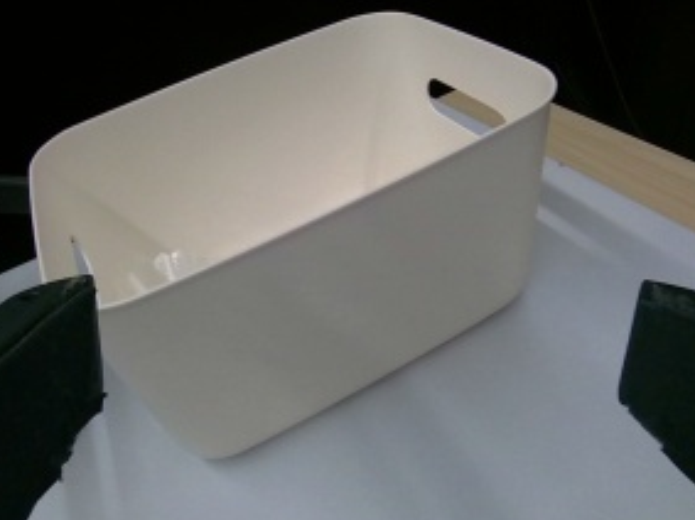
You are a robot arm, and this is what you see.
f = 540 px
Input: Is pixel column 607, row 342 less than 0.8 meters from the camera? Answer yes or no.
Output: yes
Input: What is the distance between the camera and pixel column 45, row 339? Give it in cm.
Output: About 7.1 centimeters.
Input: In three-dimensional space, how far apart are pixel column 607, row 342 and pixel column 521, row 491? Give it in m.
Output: Somewhere around 0.107 meters.
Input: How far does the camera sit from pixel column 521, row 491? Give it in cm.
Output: 27.0 centimeters.
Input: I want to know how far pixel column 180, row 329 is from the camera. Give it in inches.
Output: It's 8.5 inches away.
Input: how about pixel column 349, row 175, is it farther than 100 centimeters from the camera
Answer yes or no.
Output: no
